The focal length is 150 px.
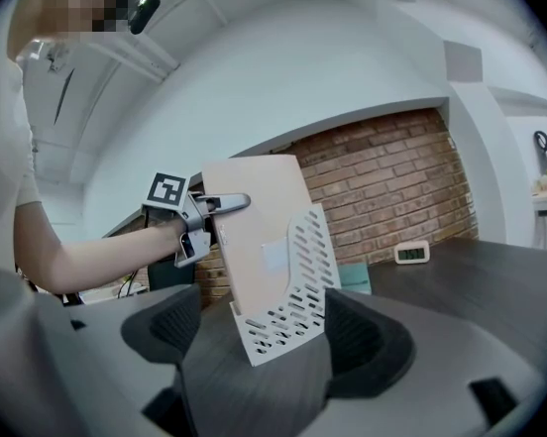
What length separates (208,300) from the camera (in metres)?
0.867

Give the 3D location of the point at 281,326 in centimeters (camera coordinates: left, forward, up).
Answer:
(-2.0, 26.7, -21.8)

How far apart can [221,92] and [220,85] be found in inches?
3.02

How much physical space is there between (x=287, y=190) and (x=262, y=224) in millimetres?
106

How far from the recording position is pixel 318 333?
0.969ft

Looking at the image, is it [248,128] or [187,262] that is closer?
[187,262]

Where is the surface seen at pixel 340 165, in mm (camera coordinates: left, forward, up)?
(-322, 664, 248)

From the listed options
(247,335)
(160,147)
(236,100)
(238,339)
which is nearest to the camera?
(247,335)

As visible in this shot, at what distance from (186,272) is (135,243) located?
2.264ft

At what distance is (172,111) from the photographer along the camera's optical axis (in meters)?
0.846

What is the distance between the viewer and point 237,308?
26.0cm

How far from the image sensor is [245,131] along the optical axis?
660 millimetres

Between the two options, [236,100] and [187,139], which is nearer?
[236,100]

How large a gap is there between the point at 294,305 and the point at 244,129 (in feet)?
2.465

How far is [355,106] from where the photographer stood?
1.686ft

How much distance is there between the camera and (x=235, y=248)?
27.5 cm

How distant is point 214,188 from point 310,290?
29.4cm

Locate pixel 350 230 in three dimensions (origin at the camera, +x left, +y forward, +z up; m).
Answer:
(-0.351, 0.650, -0.055)

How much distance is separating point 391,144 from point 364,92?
27.7 centimetres

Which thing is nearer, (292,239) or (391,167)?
(292,239)

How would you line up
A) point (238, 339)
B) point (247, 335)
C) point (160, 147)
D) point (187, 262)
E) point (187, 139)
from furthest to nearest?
point (160, 147)
point (187, 139)
point (238, 339)
point (247, 335)
point (187, 262)

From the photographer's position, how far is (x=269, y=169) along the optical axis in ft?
1.125

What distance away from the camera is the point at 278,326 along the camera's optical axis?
0.869 ft
